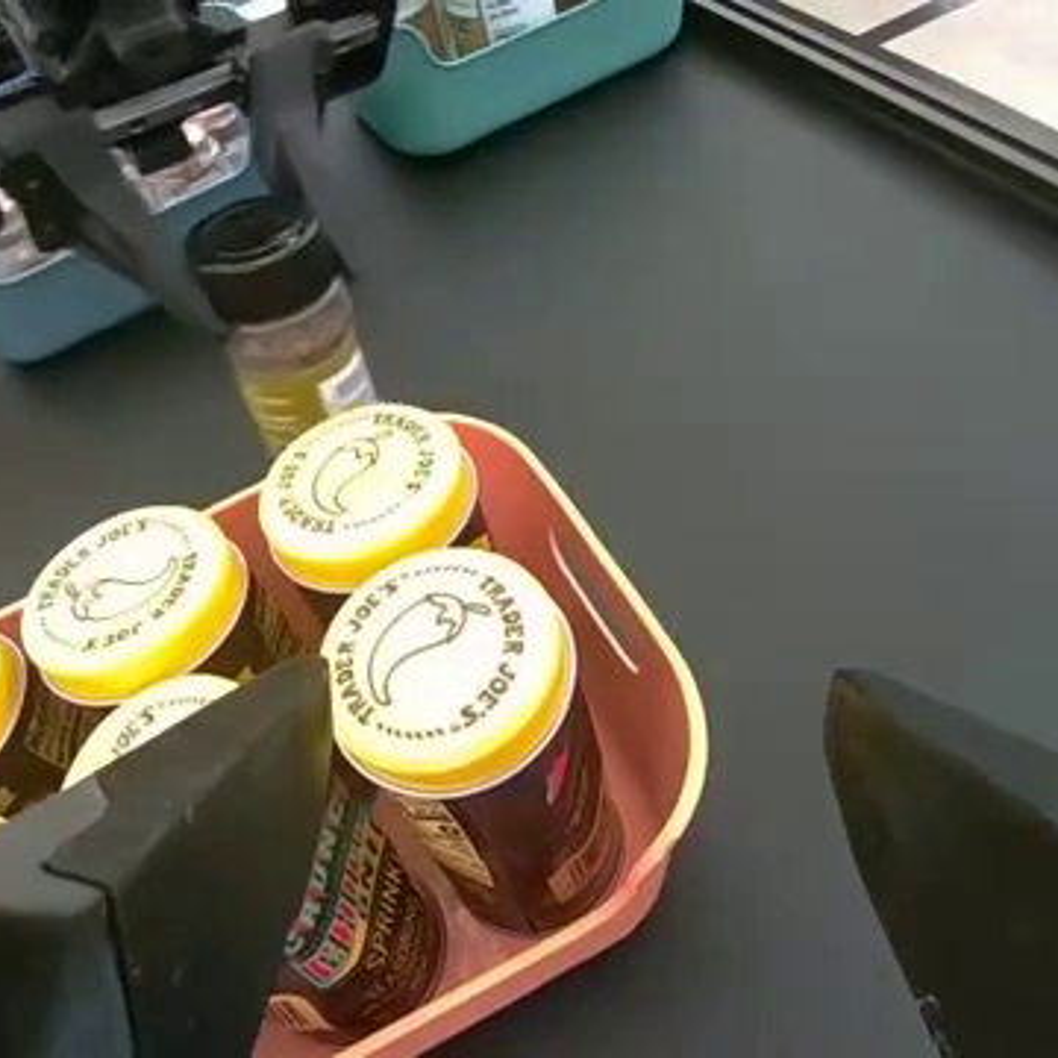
Scanning the photo from top to bottom, do you reach the tan-lidded jar at (456, 703) after the dark lid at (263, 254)?
=> Yes.
Someone says the dark lid is nearer to the camera than the tan-lidded jar at (456, 703). Are they right?
=> No.
If the dark lid gets picked up only if it is not farther from the camera than the tan-lidded jar at (456, 703), does the dark lid get picked up?
=> No.
Is the tan-lidded jar at (456, 703) the wrong answer to 'which is more to the left in this image, the tan-lidded jar at (456, 703) or the dark lid?'
=> Yes.
If the arm must grab whichever item is horizontally nearer the left edge of the image, which does it take, the tan-lidded jar at (456, 703) or the dark lid?
=> The dark lid.
